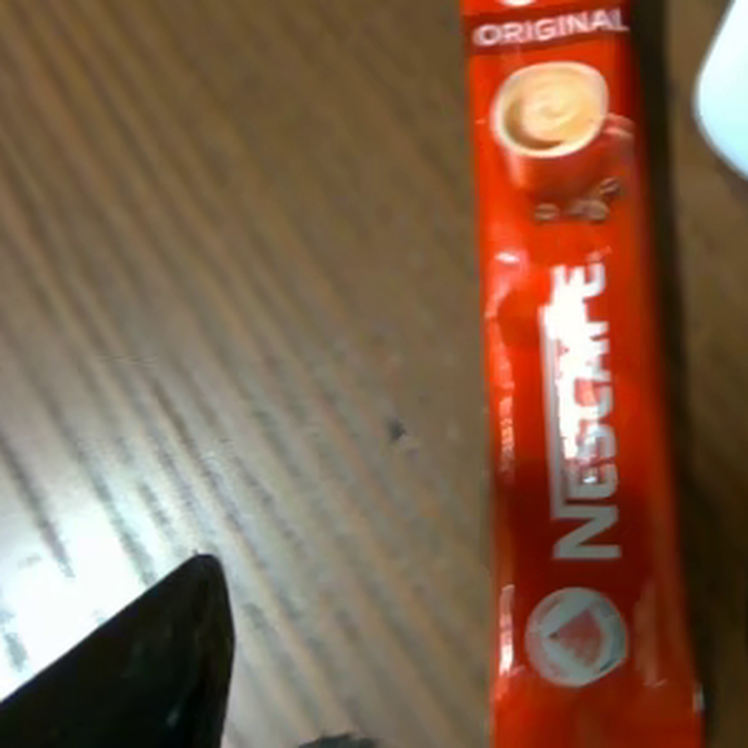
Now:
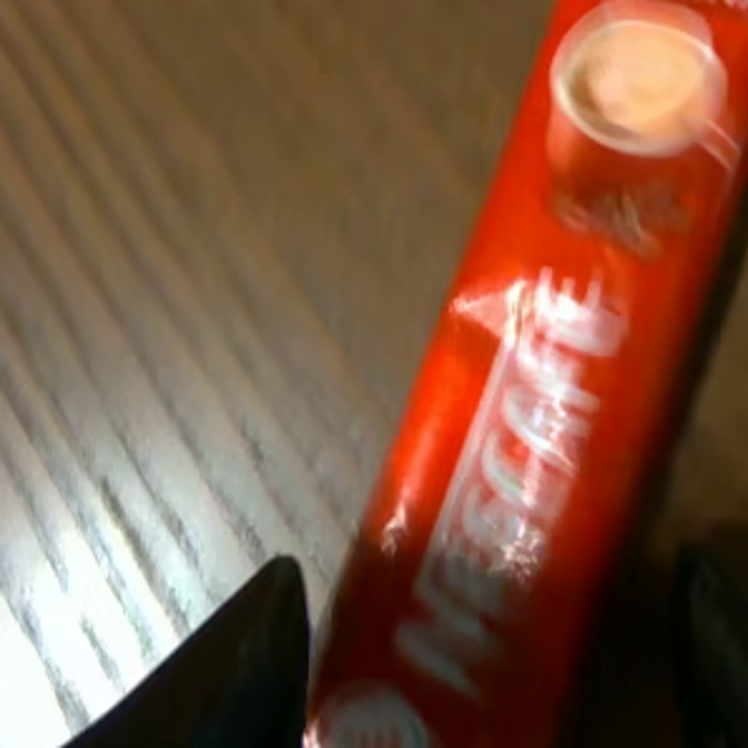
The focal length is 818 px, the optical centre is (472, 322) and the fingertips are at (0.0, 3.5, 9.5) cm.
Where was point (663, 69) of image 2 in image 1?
[561, 92]
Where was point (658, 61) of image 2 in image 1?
[556, 88]
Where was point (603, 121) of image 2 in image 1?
[537, 142]
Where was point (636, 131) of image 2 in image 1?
[561, 140]
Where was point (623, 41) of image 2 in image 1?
[527, 83]
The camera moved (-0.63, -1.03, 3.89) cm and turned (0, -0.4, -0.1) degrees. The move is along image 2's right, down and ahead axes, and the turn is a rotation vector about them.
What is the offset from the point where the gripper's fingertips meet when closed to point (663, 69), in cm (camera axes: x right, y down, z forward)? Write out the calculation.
In image 1: (561, 92)
Lens distortion: small
Without the rotation = (561, 92) rotated by (0, 0.4, 0.1) degrees = (567, 92)
Parallax in x = 567 - 663 = -96 px
Pixels from centre = 567 - 472 = 95 px
Depth = (focal length * move right - pixels from centre * move ahead) / parallax = (818 * (-0.63) - 95 * 3.89) / (-96) = (-515.34 - 369.55) / (-96) = -884.89 / (-96) = 9.2 cm
Right of the camera = (x - centre x) * depth / focal length = (663 - 472) * 9.2 / 818 = 2.1 cm
Down from the camera = (y - centre y) * depth / focal length = (69 - 322) * 9.2 / 818 = -2.8 cm
From the fingertips = (right, down, depth) - fingertips = (2.1, -2.8, 9.2) - (0.0, 3.5, 9.5) = (2.1, -6.3, -0.3) cm
Between the fingers? no
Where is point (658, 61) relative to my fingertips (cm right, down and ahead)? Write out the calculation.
In image 1: (556, 88)
Lens distortion: small
Without the rotation = (556, 88) rotated by (0, 0.4, 0.1) degrees = (562, 88)
Parallax in x = 562 - 658 = -96 px
Pixels from centre = 562 - 472 = 90 px
Depth = (focal length * move right - pixels from centre * move ahead) / parallax = (818 * (-0.63) - 90 * 3.89) / (-96) = (-515.34 - 350.1) / (-96) = -865.44 / (-96) = 9.0 cm
Right of the camera = (x - centre x) * depth / focal length = (658 - 472) * 9.0 / 818 = 2.0 cm
Down from the camera = (y - centre y) * depth / focal length = (61 - 322) * 9.0 / 818 = -2.9 cm
From the fingertips = (right, down, depth) - fingertips = (2.0, -2.9, 9.0) - (0.0, 3.5, 9.5) = (2.0, -6.4, -0.5) cm
Between the fingers? no
